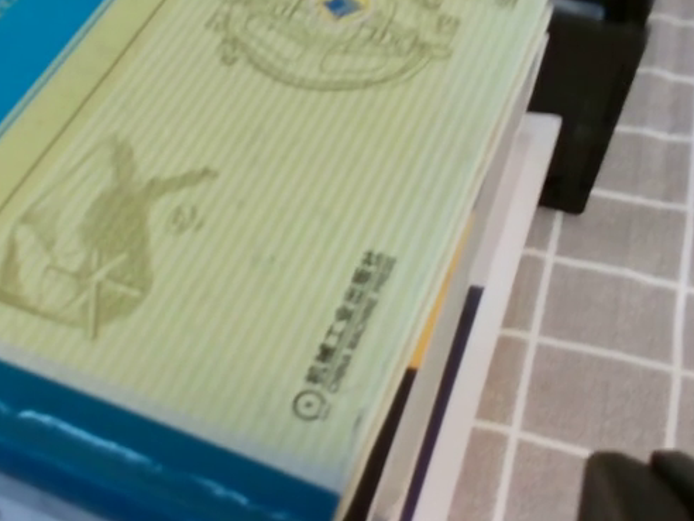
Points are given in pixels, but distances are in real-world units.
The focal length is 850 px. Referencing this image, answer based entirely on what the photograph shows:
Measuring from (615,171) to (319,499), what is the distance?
0.247m

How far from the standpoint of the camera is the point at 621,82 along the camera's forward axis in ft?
0.953

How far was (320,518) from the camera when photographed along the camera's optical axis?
15.2 cm

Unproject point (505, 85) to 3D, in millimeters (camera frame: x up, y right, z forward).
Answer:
(44, 39, 218)

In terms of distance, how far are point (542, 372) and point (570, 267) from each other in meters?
0.048

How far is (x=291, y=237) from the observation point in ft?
0.617

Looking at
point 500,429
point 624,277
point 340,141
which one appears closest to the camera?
point 340,141

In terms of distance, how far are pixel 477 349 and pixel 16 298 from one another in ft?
0.449

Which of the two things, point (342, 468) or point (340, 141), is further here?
point (340, 141)

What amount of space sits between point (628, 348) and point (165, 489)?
0.659 feet

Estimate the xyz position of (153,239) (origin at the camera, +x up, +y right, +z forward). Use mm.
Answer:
(5, -43, 188)

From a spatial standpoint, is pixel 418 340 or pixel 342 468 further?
pixel 418 340

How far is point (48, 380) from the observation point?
16.9 cm

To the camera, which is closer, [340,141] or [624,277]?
[340,141]

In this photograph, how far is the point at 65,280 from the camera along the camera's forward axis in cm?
18.2

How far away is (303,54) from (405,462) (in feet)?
0.348

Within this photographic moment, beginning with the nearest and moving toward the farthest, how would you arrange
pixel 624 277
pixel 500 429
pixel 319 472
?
pixel 319 472 < pixel 500 429 < pixel 624 277

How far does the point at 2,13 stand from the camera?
0.232 meters

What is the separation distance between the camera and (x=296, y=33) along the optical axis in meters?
0.228

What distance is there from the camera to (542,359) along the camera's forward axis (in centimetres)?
30.4

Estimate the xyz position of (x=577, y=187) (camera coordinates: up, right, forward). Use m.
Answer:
(0.028, 0.087, 0.332)

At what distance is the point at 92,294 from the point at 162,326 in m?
0.018

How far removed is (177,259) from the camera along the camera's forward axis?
0.185 meters
